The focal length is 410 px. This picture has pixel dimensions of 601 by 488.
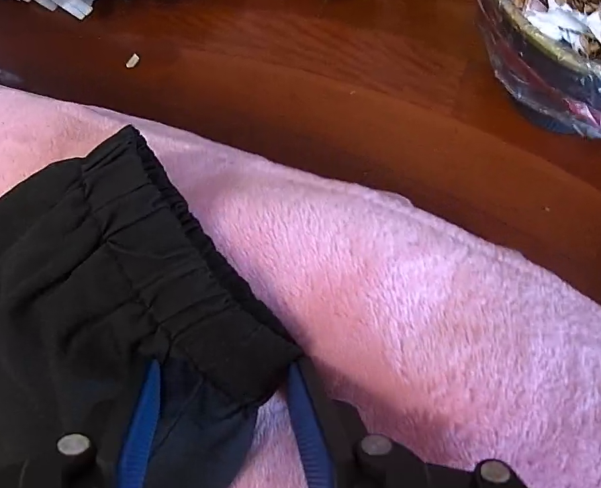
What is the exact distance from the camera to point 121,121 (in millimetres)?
183

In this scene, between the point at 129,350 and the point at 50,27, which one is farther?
the point at 50,27

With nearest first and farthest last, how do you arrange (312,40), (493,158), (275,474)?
(275,474), (493,158), (312,40)

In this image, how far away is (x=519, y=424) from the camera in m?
0.09

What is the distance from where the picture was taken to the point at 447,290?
11.0 cm

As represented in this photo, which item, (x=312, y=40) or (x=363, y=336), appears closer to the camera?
(x=363, y=336)

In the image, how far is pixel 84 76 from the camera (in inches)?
36.65

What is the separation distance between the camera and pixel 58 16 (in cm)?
103.5

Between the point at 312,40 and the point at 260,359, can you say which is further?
the point at 312,40

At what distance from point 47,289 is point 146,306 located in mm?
40

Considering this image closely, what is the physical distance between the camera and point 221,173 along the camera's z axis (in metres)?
0.15

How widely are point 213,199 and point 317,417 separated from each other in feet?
0.28

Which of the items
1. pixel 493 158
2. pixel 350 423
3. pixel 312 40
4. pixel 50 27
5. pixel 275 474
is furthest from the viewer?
pixel 50 27

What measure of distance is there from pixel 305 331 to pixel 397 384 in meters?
0.03

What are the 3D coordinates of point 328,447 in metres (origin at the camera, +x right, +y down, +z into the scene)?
(0.007, 0.042, 0.079)

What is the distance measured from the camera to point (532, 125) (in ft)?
1.75

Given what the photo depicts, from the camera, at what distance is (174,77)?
2.608 ft

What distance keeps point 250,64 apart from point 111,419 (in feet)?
2.45

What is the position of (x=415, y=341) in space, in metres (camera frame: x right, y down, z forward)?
(0.031, 0.025, 0.106)

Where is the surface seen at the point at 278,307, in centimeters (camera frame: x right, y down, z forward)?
(-0.6, 1.8, 12.0)

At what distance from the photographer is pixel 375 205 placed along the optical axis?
134mm

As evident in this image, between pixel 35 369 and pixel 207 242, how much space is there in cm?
7.7
